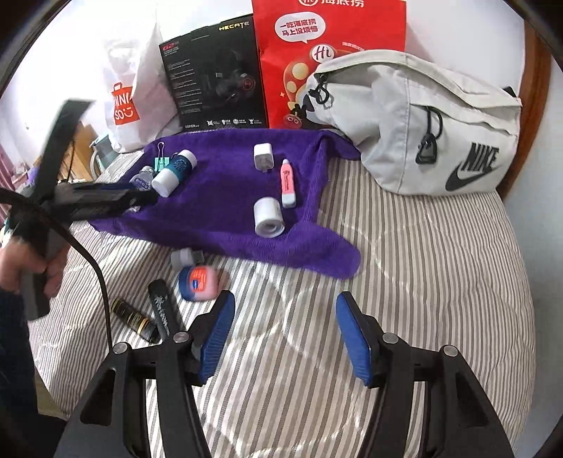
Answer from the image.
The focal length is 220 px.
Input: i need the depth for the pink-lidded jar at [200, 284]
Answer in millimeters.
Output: Close to 185 mm.
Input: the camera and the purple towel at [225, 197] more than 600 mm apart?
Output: No.
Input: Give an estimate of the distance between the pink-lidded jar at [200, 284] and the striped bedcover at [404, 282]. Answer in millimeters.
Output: Around 194 mm.
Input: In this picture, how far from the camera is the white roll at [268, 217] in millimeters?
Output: About 205 mm.
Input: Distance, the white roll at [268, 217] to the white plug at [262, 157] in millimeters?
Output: Approximately 117 mm.
